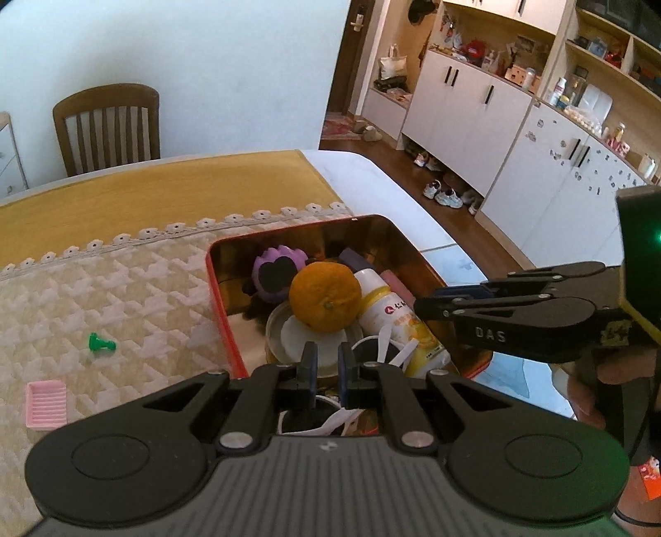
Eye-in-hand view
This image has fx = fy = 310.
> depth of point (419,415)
7 cm
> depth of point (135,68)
70 cm
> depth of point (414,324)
23 cm
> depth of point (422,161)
231 cm
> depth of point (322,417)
18 cm
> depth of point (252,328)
26 cm
